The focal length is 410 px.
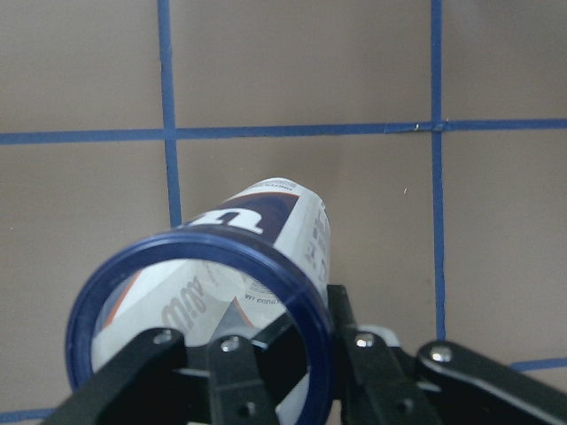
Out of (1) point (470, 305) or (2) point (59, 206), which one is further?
(1) point (470, 305)

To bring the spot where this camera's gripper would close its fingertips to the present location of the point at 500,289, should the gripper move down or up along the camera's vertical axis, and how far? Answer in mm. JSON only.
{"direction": "down", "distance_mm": 38}

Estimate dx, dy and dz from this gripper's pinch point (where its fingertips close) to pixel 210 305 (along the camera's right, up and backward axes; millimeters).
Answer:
(-50, -7, -38)

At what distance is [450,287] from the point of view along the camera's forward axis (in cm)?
39.5

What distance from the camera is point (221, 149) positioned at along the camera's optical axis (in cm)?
36.5

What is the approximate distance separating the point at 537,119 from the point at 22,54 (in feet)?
1.53

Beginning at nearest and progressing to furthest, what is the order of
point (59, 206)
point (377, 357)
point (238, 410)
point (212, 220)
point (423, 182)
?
point (238, 410), point (377, 357), point (212, 220), point (59, 206), point (423, 182)

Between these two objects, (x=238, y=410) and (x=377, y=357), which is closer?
(x=238, y=410)

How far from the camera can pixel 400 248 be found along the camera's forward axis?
1.272 feet

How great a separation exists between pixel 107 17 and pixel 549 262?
46.5 cm

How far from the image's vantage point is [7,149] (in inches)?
13.60

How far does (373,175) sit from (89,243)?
0.26 metres

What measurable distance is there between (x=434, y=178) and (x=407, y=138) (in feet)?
0.15

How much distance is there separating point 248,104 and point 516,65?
0.26 m

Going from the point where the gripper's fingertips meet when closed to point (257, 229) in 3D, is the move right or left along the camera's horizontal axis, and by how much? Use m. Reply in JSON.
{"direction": "left", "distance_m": 0.024}

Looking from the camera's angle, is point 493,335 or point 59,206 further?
point 493,335

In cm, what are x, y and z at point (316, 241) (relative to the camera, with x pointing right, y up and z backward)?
(1.2, -1.4, -18.6)

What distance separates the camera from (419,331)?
393mm

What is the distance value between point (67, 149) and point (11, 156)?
0.04 meters

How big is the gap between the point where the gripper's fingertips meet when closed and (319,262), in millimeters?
23

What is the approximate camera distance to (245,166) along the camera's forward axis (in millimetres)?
368

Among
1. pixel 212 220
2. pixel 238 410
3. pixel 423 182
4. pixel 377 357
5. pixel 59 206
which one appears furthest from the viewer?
pixel 423 182

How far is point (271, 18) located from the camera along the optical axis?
14.36 inches

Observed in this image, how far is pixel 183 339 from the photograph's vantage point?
113mm

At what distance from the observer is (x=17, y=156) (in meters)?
0.35

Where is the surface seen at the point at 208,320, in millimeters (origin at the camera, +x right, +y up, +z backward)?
(-38, -50, -190)

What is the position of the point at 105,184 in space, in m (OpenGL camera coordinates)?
(-0.159, 0.023, -0.356)
